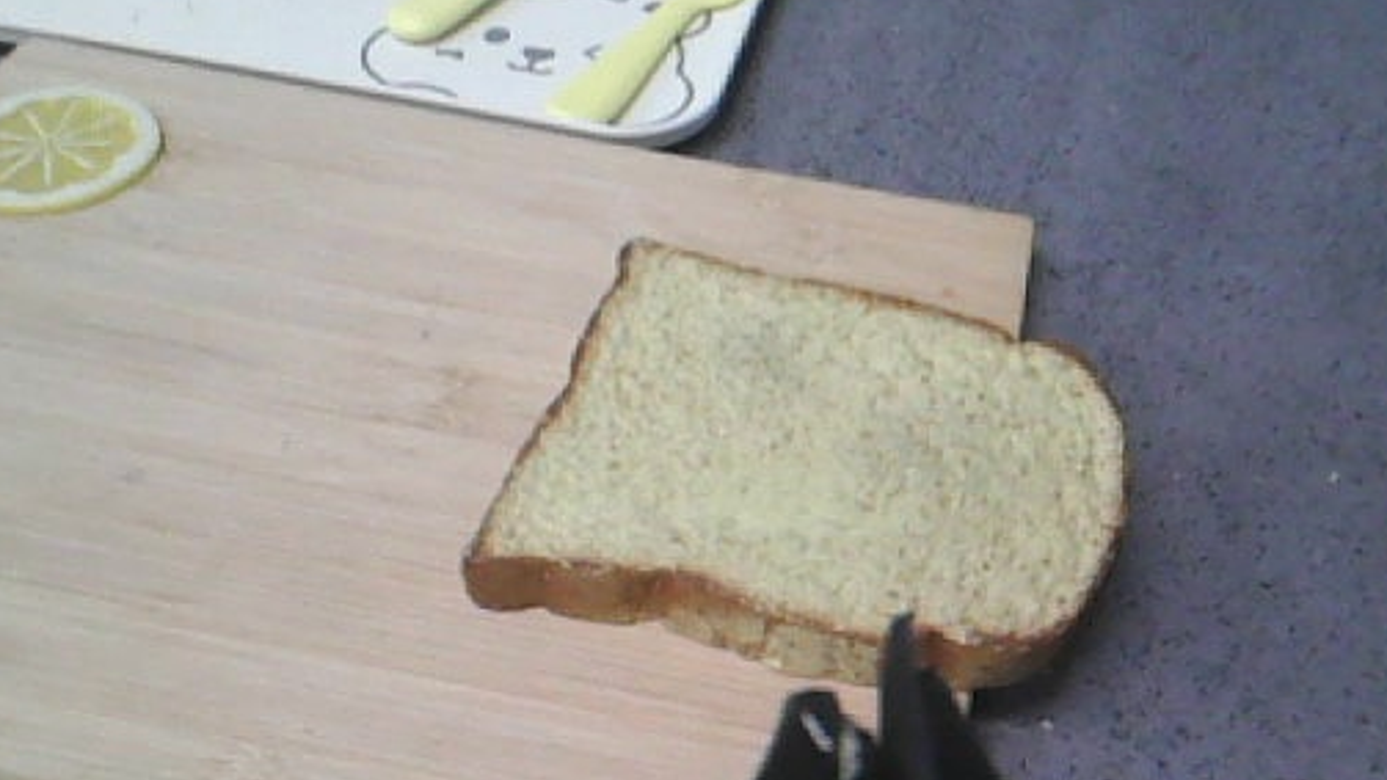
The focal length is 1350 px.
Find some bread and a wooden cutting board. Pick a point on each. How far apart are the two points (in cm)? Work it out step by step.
Bread: at (773, 464), depth ≈ 32.7 cm
Wooden cutting board: at (263, 373), depth ≈ 35.2 cm
Offset in the image plane ≈ 13.5 cm
Depth offset = 35.2 - 32.7 = 2.5 cm
Total distance = sqrt(offset in the image plane^2 + depth offset^2) = sqrt(13.5^2 + 2.5^2) = 13.7 cm
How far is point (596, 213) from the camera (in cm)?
40.7
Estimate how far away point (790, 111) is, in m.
0.48
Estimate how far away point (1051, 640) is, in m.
0.30
